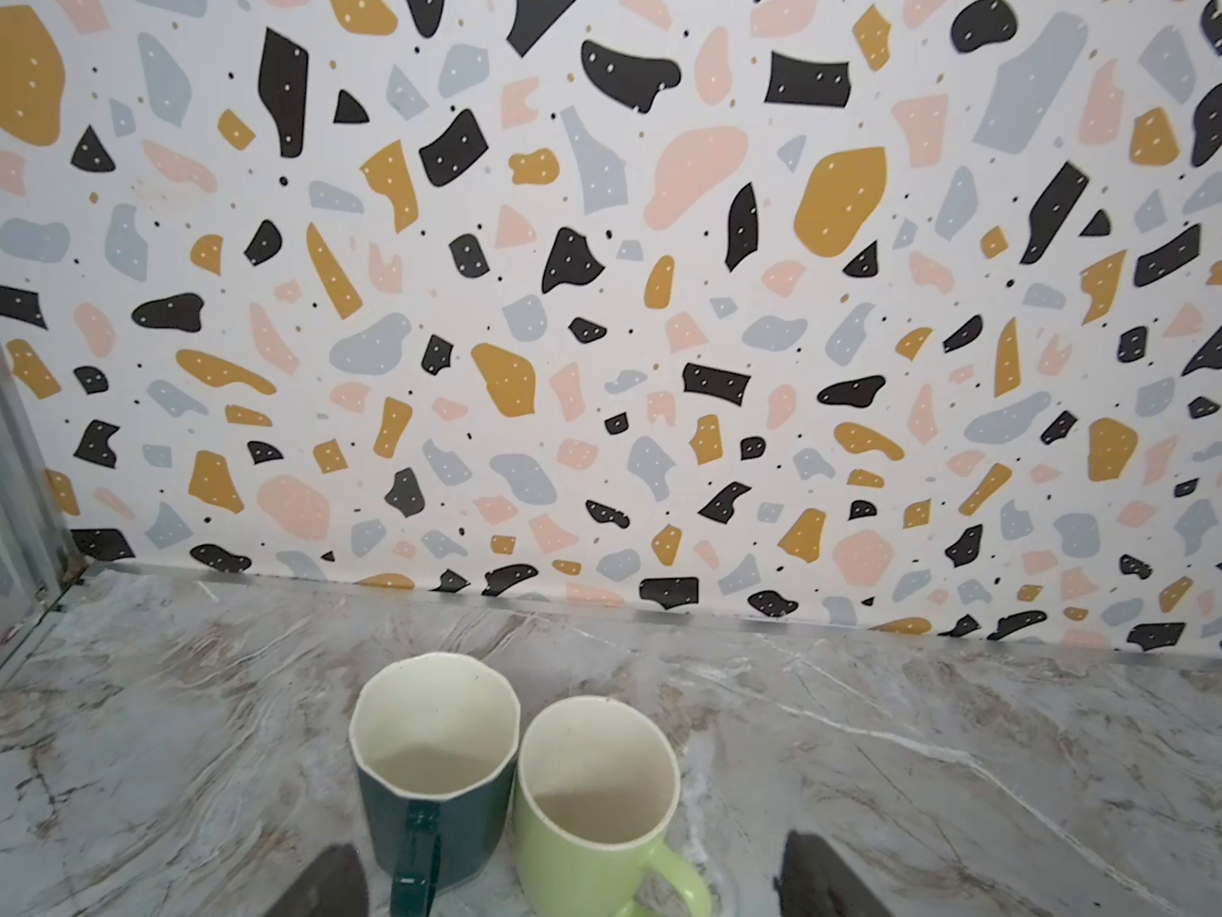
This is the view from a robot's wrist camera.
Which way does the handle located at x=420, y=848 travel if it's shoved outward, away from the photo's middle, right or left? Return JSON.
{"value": "left"}
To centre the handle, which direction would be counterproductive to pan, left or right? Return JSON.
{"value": "right"}
